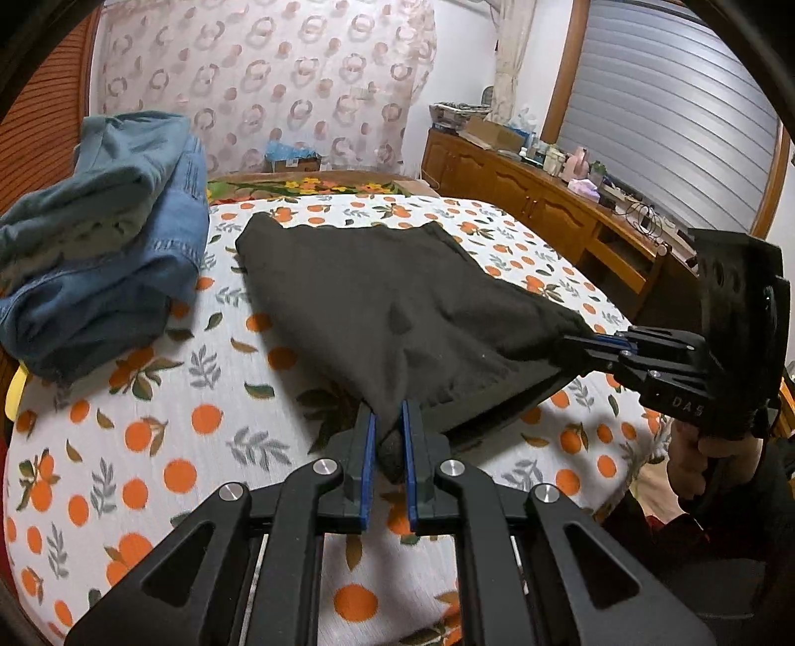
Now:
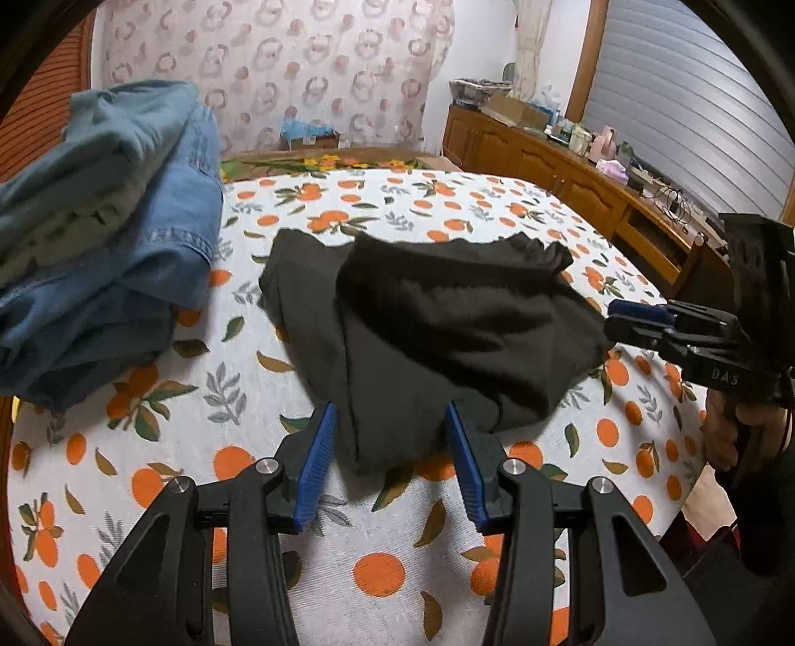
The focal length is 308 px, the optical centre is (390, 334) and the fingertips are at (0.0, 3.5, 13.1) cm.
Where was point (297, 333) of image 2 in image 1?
[265, 325]
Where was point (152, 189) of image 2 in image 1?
[156, 209]
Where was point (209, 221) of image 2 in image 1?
[199, 237]
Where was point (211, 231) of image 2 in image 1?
[200, 245]
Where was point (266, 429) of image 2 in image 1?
[233, 392]
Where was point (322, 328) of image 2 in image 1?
[287, 321]
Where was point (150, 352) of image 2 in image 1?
[148, 336]
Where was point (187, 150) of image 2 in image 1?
[181, 178]
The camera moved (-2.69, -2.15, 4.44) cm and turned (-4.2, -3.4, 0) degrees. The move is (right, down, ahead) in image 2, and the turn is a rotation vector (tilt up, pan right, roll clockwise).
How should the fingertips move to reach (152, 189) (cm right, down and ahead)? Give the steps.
In image 1: (156, 209)
Lens distortion: too large to triangulate
Depth by eye ≈ 11.3 cm
Right of the camera ≈ -12.7 cm
Down from the camera ≈ -7.7 cm
Offset = (right, down, depth) - fingertips = (-12.7, -7.7, 11.3) - (0.0, 3.5, 13.1) = (-12.7, -11.2, -1.8) cm
Is that point where the fingertips would close? no
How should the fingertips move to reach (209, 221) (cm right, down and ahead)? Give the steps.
In image 1: (199, 237)
Lens distortion: too large to triangulate
Depth by eye ≈ 14.2 cm
Right of the camera ≈ -10.0 cm
Down from the camera ≈ -6.3 cm
Offset = (right, down, depth) - fingertips = (-10.0, -6.3, 14.2) - (0.0, 3.5, 13.1) = (-10.0, -9.8, 1.1) cm
Is that point where the fingertips would close? no
